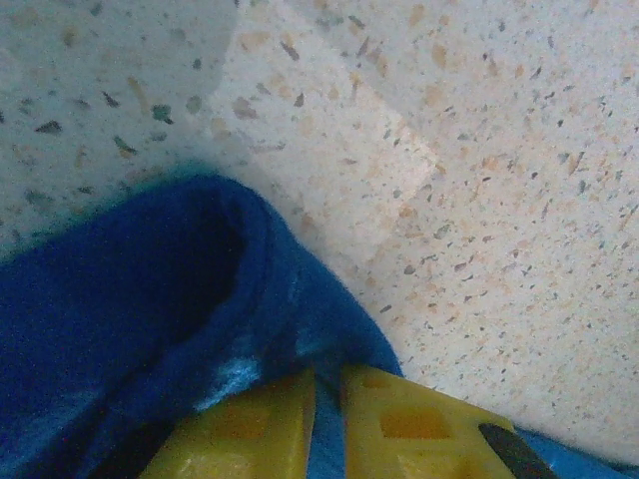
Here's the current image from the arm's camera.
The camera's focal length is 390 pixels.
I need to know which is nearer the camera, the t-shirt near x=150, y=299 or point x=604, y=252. t-shirt near x=150, y=299
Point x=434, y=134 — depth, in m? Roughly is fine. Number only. 0.08
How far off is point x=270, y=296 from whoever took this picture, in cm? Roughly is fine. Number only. 7
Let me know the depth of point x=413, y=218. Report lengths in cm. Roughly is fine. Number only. 9
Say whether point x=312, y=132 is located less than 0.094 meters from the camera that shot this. Yes
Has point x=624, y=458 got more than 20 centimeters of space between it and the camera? Yes
